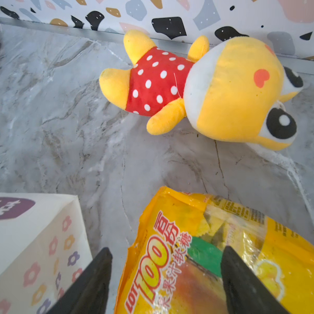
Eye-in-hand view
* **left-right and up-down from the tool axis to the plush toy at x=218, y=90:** 0.047m right, then 0.067m up
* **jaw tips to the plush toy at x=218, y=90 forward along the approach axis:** 0.098m
